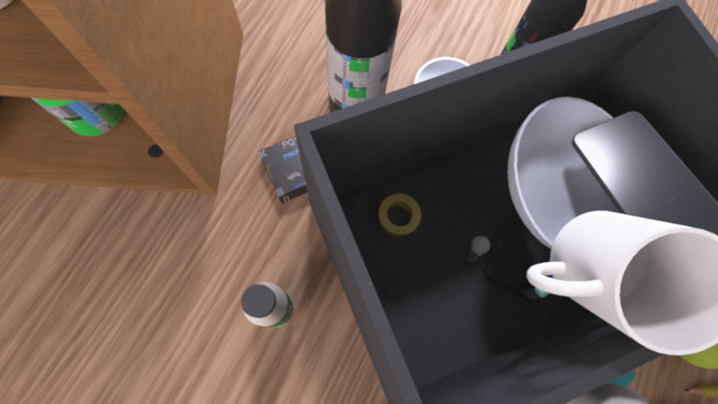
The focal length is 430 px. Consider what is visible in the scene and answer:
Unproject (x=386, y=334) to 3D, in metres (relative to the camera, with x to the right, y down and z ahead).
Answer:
(0.019, 0.091, 0.295)

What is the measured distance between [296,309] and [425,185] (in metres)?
0.23

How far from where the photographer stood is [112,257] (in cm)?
51.7

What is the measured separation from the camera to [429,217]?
548mm

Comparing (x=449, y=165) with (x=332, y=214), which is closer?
(x=332, y=214)

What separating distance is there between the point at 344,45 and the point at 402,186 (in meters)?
0.20

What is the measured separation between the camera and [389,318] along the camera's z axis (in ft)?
1.67

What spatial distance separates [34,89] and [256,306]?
0.24 meters

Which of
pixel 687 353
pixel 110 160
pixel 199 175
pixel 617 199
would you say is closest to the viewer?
pixel 687 353

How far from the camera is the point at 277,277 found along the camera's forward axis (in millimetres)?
519

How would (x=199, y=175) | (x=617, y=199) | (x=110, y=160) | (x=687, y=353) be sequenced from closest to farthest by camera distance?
(x=687, y=353)
(x=617, y=199)
(x=199, y=175)
(x=110, y=160)

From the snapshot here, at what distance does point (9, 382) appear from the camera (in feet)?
1.55

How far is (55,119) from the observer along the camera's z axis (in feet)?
1.81

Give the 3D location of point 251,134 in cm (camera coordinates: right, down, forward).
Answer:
(-14.5, -9.1, 57.5)

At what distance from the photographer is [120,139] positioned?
547mm

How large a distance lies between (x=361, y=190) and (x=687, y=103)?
350 millimetres

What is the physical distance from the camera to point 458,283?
525 mm

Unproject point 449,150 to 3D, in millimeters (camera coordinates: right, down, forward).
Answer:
(112, -64, 529)

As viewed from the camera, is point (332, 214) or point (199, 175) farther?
point (199, 175)

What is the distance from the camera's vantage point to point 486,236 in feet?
1.79

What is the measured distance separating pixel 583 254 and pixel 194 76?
398mm

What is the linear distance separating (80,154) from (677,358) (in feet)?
2.54

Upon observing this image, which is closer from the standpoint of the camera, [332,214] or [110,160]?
[332,214]
